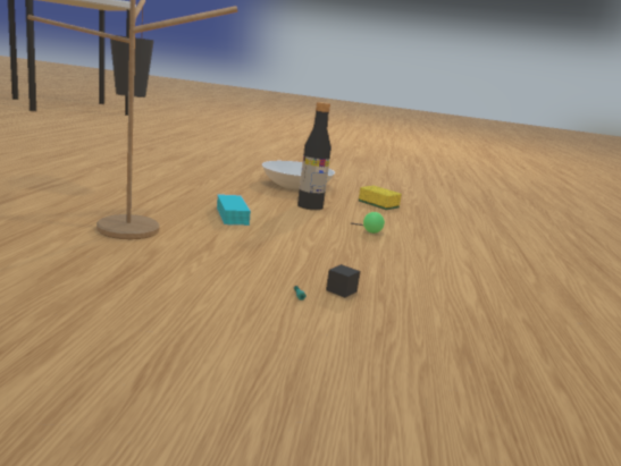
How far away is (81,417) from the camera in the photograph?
45.7 cm

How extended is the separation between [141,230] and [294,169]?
2.175 feet

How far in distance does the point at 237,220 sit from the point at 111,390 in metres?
0.56

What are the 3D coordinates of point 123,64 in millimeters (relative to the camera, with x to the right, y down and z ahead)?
(-335, -302, 973)

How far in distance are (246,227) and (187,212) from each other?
134 millimetres

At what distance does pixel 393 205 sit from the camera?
130.9 centimetres

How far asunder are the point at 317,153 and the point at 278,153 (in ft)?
2.41

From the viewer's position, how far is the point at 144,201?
111.6cm

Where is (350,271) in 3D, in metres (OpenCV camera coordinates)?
(0.057, 0.055, 0.777)

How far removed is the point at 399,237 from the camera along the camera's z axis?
109.1cm

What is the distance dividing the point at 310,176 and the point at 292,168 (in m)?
0.31

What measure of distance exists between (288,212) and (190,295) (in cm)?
48.5

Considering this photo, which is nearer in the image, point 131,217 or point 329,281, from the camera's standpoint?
point 329,281

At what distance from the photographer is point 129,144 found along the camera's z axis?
884 mm

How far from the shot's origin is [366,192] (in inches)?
52.19

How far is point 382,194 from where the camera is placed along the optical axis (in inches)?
50.96

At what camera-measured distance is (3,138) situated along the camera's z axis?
1.55 m

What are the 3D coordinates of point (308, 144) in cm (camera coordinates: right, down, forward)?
(-0.5, -19.1, 117.9)

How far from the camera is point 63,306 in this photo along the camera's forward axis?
64.1cm

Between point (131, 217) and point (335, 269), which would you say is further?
point (131, 217)
